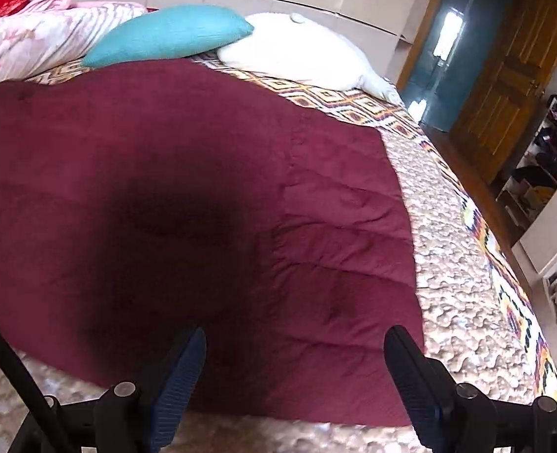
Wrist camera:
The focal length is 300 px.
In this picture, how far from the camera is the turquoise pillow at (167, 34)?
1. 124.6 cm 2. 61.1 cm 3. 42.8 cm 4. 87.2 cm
2
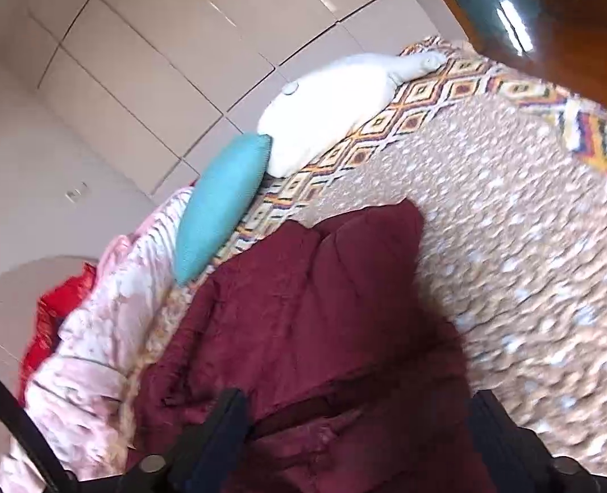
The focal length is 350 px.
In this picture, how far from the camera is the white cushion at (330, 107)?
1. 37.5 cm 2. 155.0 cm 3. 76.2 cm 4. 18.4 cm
3
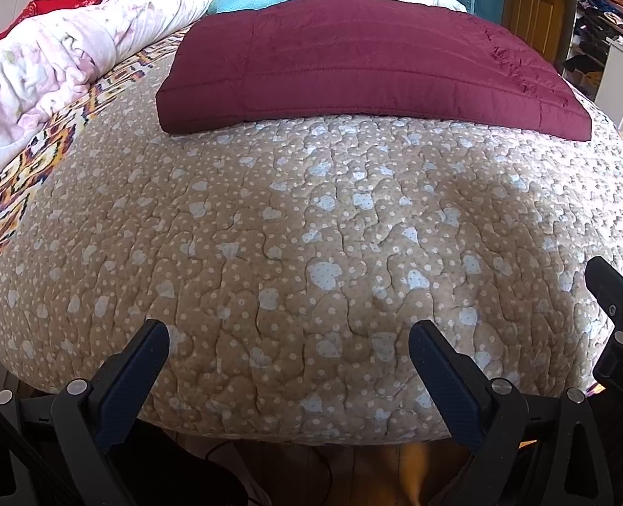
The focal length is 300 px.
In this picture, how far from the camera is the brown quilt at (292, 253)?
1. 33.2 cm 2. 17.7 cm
2
